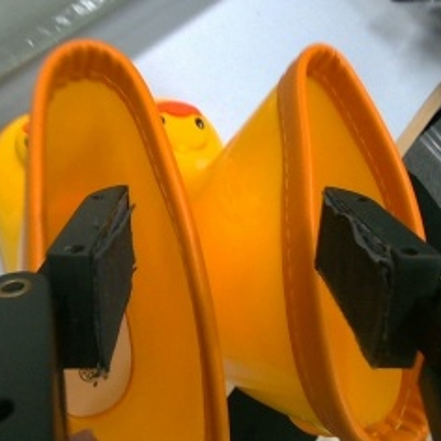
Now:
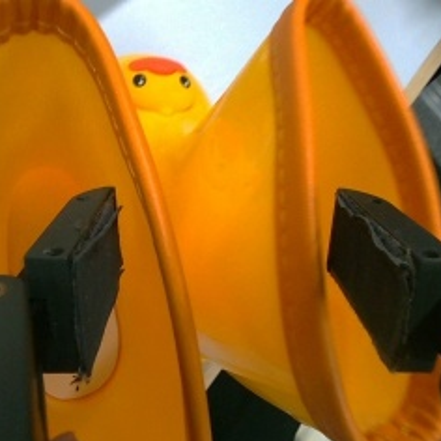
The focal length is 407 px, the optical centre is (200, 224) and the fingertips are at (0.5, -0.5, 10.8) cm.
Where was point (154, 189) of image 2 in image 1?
[184, 205]
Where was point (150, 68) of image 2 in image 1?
[168, 110]
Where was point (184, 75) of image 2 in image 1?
[198, 117]
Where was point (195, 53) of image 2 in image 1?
[209, 99]
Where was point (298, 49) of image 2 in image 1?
[301, 97]
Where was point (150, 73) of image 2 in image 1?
[168, 115]
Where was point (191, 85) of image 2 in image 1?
[205, 126]
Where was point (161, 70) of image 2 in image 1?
[178, 112]
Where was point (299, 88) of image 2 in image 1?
[303, 127]
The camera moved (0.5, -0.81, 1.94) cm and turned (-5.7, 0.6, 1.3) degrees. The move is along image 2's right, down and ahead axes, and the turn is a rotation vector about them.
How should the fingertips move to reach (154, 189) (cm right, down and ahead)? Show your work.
Same point in image 1: (184, 205)
Lens distortion: small
Without the rotation = (184, 205) rotated by (5.7, -0.6, -1.3) degrees = (179, 165)
Disparity in x = 179 - 154 = 25 px
Pixels from centre = 179 - 200 = -21 px
Depth = (focal length * move right - pixels from centre * move ahead) / disparity = (407 * 0.5 - (-21) * 1.94) / 25 = (203.5 - (-40.74)) / 25 = 244.24 / 25 = 9.8 cm
Right of the camera = (x - centre x) * depth / focal length = (154 - 200) * 9.8 / 407 = -1.1 cm
Down from the camera = (y - centre y) * depth / focal length = (189 - 224) * 9.8 / 407 = -0.8 cm
From the fingertips = (right, down, depth) - fingertips = (-1.1, -0.8, 9.8) - (0.5, -0.5, 10.8) = (-1.6, -0.3, -1.0) cm
Between the fingers? yes
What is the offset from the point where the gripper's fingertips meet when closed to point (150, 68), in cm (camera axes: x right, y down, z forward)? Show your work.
Same point in image 1: (168, 110)
Lens distortion: small, but there's too little parallax to triangulate reliably
Estimated depth: about 25.4 cm
Right of the camera = (x - centre x) * depth / focal length = (150 - 200) * 25.4 / 407 = -3.1 cm
Down from the camera = (y - centre y) * depth / focal length = (68 - 224) * 25.4 / 407 = -9.7 cm
From the fingertips = (right, down, depth) - fingertips = (-3.1, -9.7, 25.4) - (0.5, -0.5, 10.8) = (-3.6, -9.2, 14.6) cm
Between the fingers? no
